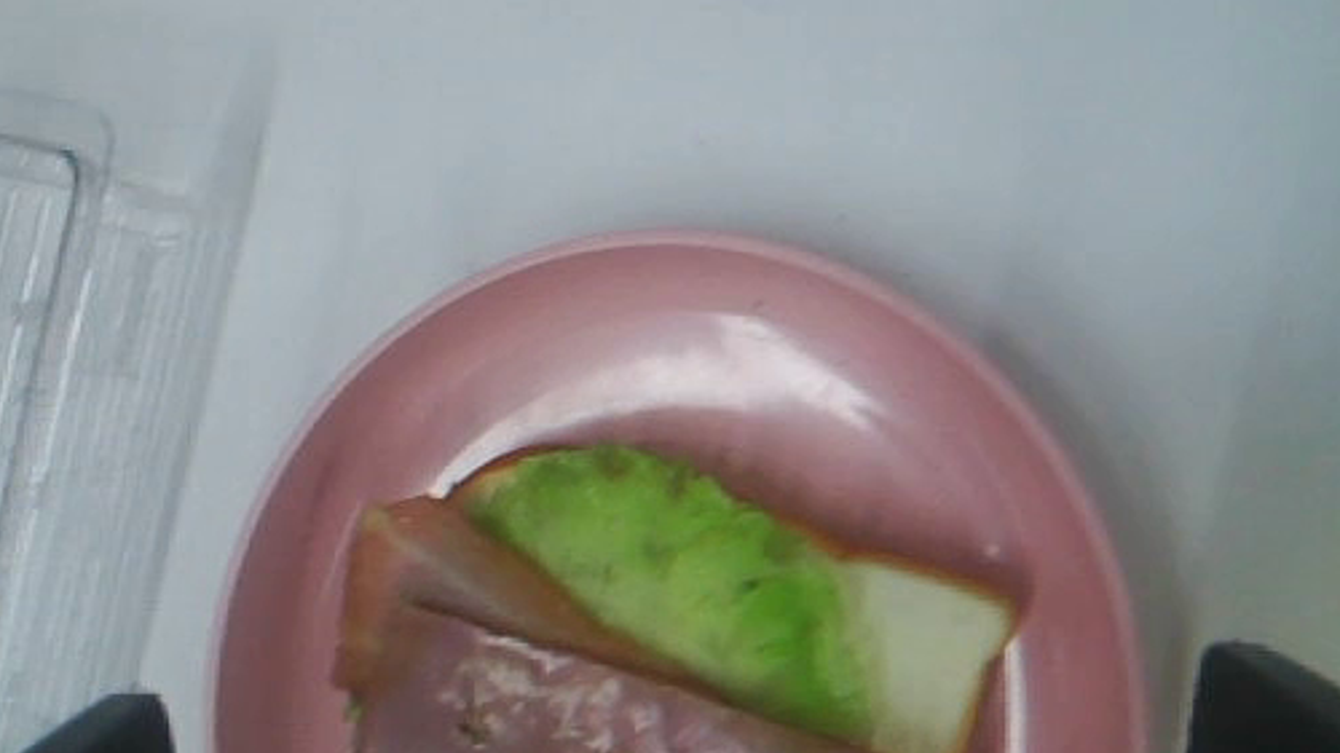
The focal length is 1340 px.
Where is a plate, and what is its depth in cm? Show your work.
Position in the image: (749, 357)
Endpoints: (218, 671), (1137, 671)
Apparent size = 1137 − 218 = 919 px
Physical size ≈ 19.9 cm
Depth = focal length × physical size ÷ apparent size = 1340 × 19.9 ÷ 919 = 29.0 cm
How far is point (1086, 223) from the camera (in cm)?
29.9
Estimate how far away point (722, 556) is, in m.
0.28
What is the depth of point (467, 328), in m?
0.30
